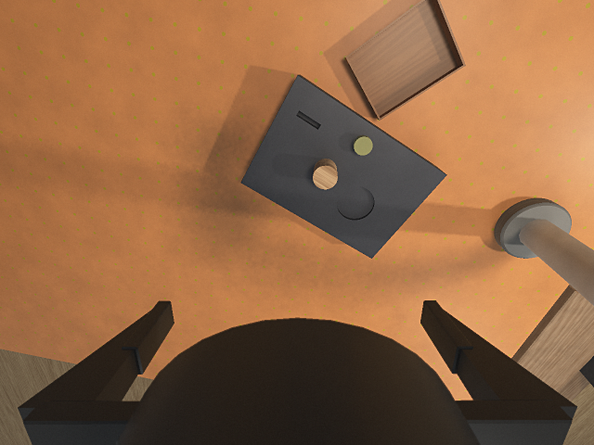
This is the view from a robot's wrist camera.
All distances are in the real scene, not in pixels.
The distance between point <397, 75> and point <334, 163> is 12.9 centimeters.
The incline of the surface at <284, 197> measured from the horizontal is 0 deg.
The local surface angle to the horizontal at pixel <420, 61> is 0 deg.
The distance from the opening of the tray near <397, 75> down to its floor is 1.5 centimeters.
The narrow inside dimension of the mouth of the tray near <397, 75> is 8.0 centimeters.
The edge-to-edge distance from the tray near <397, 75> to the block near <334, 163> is 0.8 centimeters.
